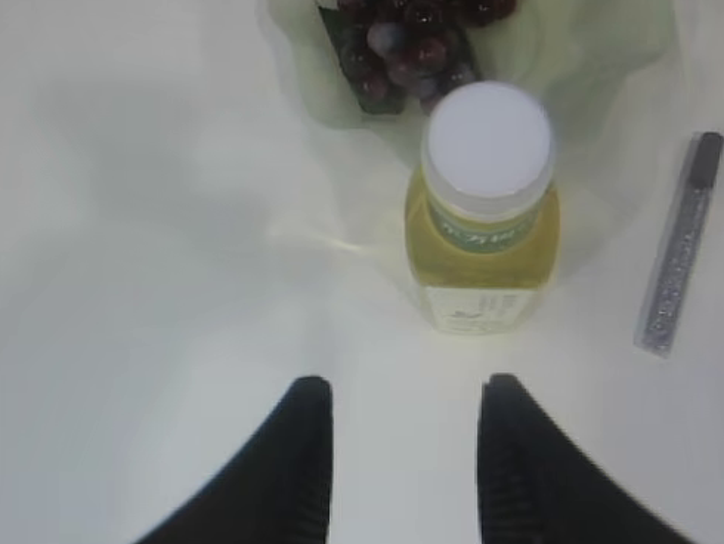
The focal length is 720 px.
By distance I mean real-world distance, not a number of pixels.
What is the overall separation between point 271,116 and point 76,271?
148 millimetres

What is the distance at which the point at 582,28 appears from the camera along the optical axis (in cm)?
42.4

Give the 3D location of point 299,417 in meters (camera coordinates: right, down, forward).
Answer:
(-0.009, 0.020, 0.103)

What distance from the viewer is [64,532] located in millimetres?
405

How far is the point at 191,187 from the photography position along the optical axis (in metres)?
0.443

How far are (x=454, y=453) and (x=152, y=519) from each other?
0.538ft

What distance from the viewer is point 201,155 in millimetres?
447

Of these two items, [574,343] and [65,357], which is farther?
[65,357]

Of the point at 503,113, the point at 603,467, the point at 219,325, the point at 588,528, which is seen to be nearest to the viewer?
the point at 588,528

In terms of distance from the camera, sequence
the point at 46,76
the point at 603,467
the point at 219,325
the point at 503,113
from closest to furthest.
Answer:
the point at 503,113
the point at 603,467
the point at 219,325
the point at 46,76

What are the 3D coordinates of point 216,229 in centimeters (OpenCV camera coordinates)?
(-8.6, -2.5, 43.4)

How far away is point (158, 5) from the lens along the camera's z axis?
47.5cm

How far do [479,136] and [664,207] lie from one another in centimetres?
23.3

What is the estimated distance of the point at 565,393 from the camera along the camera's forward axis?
0.388 meters

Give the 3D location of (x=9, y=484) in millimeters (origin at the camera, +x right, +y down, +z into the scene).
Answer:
(-192, 115, 415)

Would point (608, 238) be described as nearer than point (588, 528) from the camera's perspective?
No

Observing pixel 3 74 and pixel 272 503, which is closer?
pixel 272 503

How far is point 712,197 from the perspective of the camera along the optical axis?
15.82 inches

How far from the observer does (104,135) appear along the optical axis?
0.458m

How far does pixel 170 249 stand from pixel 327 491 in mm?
340

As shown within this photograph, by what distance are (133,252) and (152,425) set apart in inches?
3.98

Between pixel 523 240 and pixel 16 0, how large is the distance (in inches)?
15.87

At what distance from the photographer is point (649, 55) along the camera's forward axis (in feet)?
1.233
